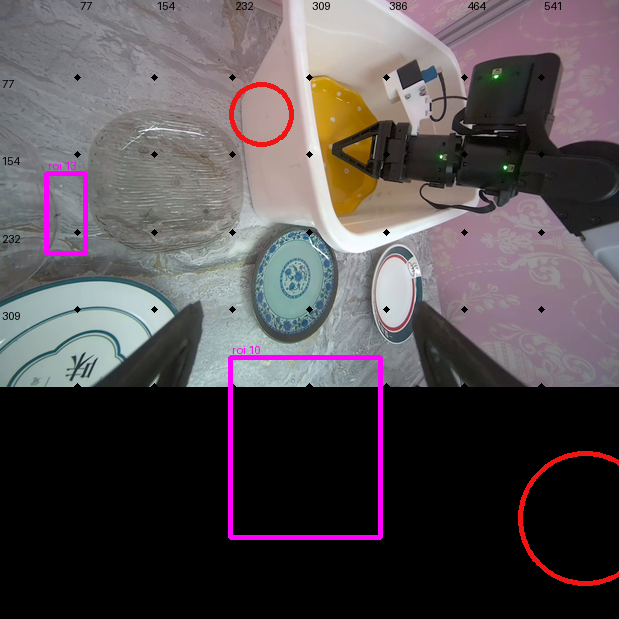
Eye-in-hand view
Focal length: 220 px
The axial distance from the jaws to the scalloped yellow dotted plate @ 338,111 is 30cm.
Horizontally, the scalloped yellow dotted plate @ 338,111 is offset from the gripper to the right.
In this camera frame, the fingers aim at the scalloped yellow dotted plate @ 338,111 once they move up.
